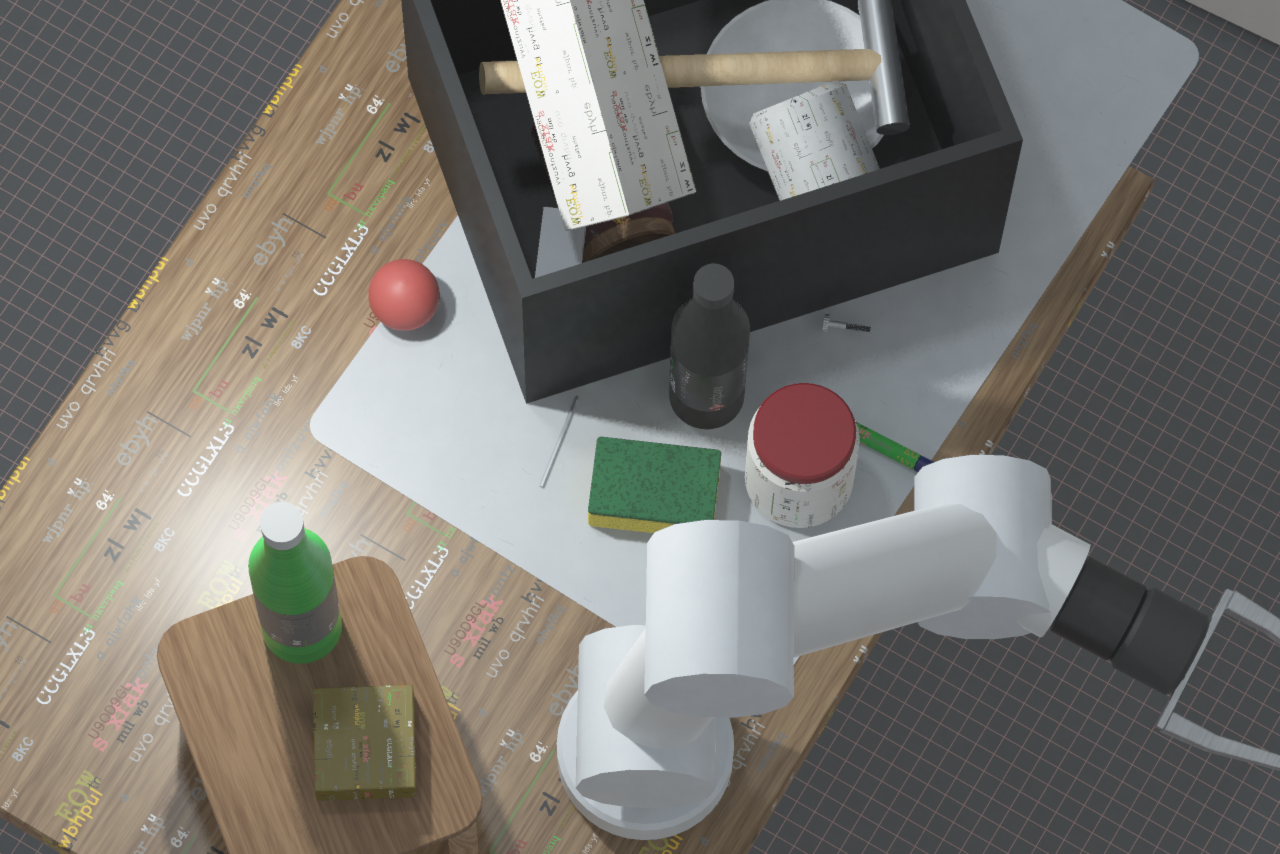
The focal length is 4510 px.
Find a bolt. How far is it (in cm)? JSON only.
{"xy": [842, 325], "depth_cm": 358.0}
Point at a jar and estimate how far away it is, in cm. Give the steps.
Pixel: (801, 455)
Endpoints: (747, 450), (856, 460)
Size in the image = sqrt((856 - 747)^2 + (460 - 450)^2) = 109 px
Real size ≈ 8.4 cm
Distance = focal length * real size / size in the image = 4510 * 8.4 / 109 = 347.6 cm
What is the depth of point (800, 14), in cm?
365.2
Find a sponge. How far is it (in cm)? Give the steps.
Pixel: (651, 485)
Endpoints: (592, 480), (716, 494)
Size in the image = sqrt((716 - 592)^2 + (494 - 480)^2) = 125 px
Real size ≈ 9.7 cm
Distance = focal length * real size / size in the image = 4510 * 9.7 / 125 = 350.0 cm
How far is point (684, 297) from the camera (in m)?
3.47
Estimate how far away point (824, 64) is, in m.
3.54
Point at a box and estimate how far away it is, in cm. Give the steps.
Pixel: (364, 742)
Endpoints: (363, 686), (365, 798)
Size in the image = sqrt((365 - 363)^2 + (798 - 686)^2) = 112 px
Real size ≈ 8.4 cm
Distance = focal length * real size / size in the image = 4510 * 8.4 / 112 = 338.2 cm
